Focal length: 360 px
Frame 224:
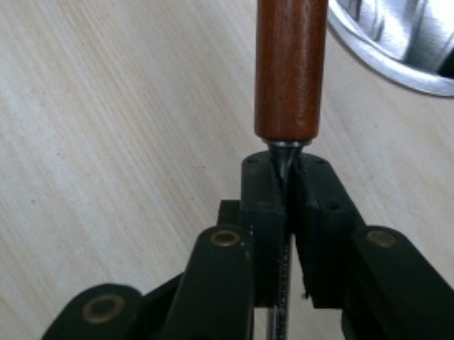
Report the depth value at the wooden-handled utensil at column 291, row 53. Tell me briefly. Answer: The camera is 8.1 cm from the wooden-handled utensil at column 291, row 53.
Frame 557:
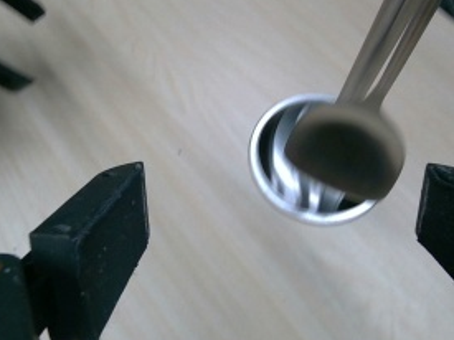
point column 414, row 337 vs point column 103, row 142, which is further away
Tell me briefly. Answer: The farther one is point column 103, row 142.
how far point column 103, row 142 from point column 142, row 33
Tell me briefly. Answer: About 15.2 cm apart.
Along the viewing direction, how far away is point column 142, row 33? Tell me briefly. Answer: Close to 44.2 cm.
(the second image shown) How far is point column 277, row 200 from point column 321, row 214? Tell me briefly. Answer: Roughly 4.3 cm.
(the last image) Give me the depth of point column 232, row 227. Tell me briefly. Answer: I'd say 34.5 cm.
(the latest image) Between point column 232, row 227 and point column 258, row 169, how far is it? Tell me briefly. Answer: Roughly 6.4 cm.
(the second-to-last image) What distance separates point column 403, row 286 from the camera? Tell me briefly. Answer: Roughly 5.6 cm.
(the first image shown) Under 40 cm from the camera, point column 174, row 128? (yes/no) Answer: Yes.
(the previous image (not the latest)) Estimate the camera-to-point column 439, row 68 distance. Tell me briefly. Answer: I'd say 16.2 cm.
